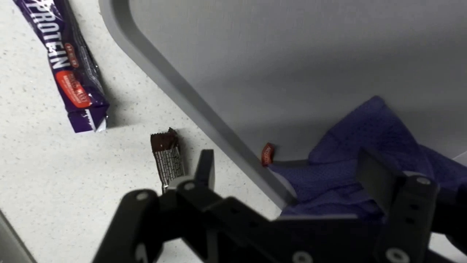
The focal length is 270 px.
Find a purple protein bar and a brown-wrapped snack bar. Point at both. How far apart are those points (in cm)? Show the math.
Purple protein bar: pixel (47, 14), depth ≈ 22.7 cm
Brown-wrapped snack bar: pixel (164, 141), depth ≈ 28.0 cm
Difference in the image plane ≈ 13.9 cm
Depth difference = 28.0 − 22.7 = 5.3 cm
Straight-line distance = √(difference in the image plane² + depth difference²) = √(13.9² + 5.3²) = 14.9 cm
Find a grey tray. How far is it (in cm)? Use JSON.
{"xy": [266, 66], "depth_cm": 26.9}
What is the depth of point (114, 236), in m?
0.084
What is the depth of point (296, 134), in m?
0.305
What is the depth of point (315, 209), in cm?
28.5
